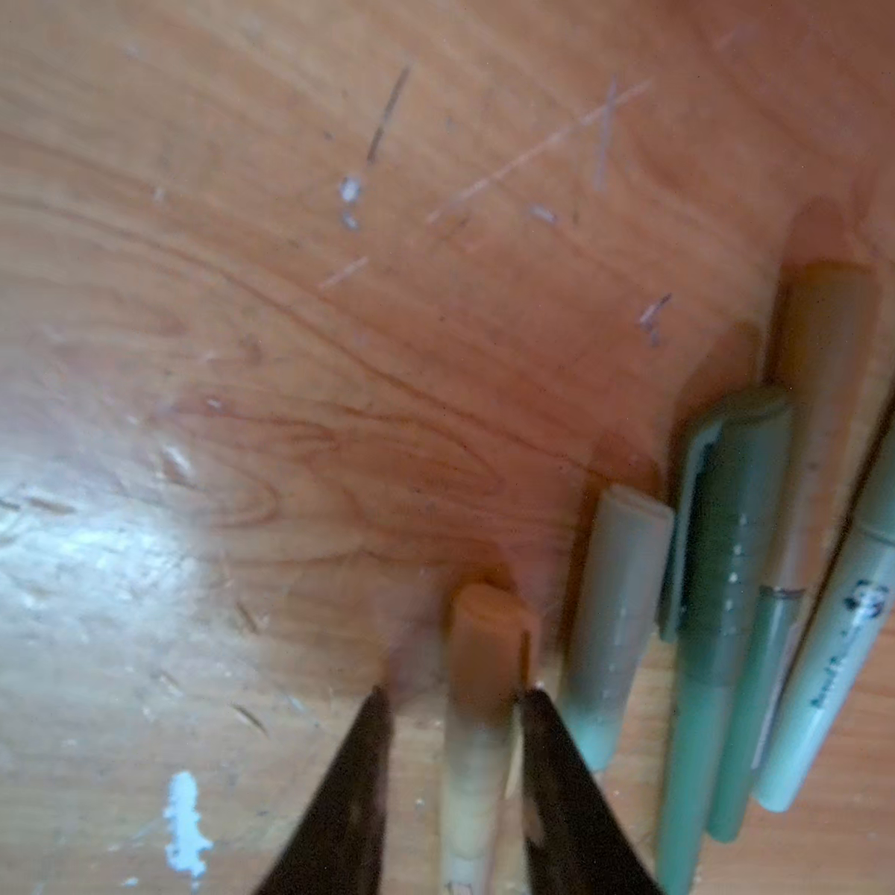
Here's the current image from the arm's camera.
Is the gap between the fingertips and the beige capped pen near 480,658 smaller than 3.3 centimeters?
yes

